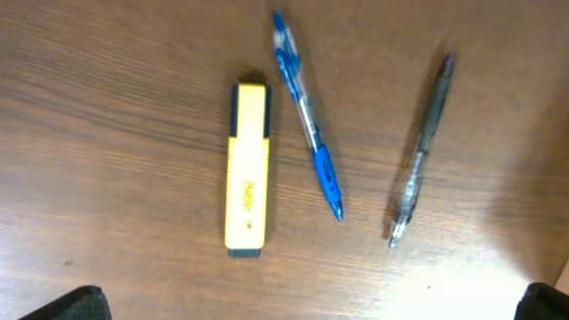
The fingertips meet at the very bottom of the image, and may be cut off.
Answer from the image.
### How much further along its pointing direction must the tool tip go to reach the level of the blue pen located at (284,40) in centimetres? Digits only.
19.4

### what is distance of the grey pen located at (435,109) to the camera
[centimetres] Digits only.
29.6

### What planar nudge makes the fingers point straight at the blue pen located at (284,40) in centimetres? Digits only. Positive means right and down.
-2.1, -2.2

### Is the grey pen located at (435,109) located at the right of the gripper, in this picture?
Yes

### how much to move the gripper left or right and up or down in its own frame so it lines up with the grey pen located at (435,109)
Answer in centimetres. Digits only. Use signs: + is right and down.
8.1, 2.8

